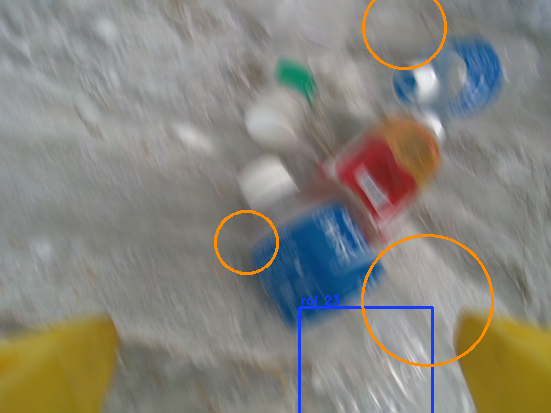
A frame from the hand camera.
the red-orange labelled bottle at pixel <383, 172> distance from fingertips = 140 mm
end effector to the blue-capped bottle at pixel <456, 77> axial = 234 mm
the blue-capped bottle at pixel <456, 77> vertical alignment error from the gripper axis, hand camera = up: 49 mm
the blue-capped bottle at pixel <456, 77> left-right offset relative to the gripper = right: 145 mm
